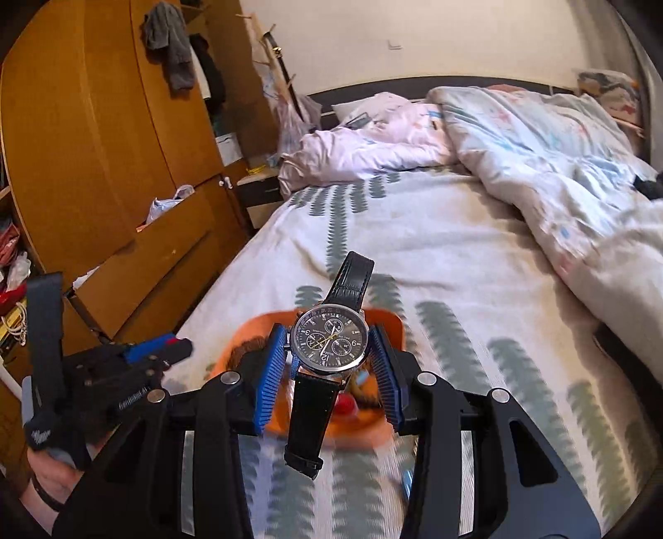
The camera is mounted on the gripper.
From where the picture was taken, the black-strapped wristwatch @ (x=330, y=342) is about 4.4 in away.
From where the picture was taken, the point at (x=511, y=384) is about 7.6 in away.
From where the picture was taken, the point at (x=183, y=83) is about 38.7 in away.
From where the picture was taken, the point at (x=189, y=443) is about 6.8 in away.
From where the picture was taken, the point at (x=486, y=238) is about 16.3 in away.
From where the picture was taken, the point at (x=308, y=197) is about 34.8 in away.
